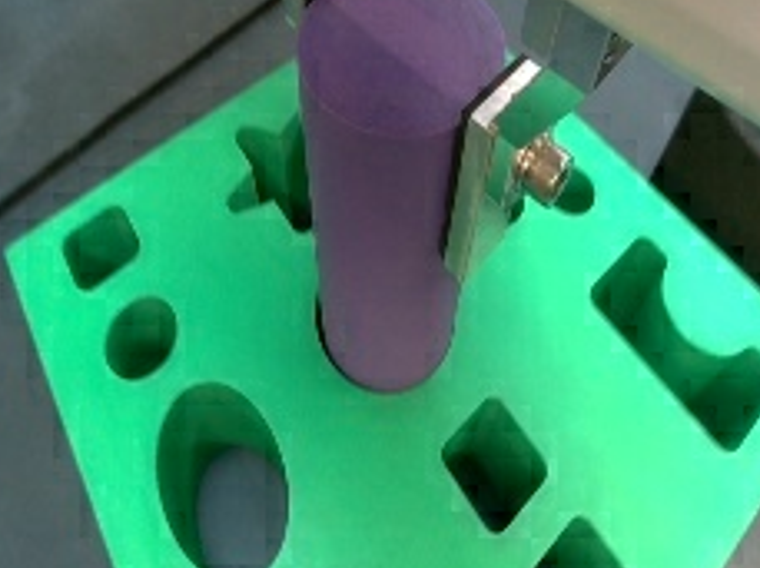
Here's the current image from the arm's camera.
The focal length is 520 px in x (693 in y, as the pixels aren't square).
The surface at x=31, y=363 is 0.0 cm above the work surface.
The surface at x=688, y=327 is 4.9 cm above the work surface.
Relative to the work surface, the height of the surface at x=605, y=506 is 5.0 cm.
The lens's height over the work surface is 21.9 cm.
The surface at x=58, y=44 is 3.7 cm above the work surface.
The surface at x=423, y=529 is 4.9 cm above the work surface.
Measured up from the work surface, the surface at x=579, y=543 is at 3.7 cm.
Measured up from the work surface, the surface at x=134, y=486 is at 4.9 cm.
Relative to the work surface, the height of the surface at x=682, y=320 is 4.9 cm.
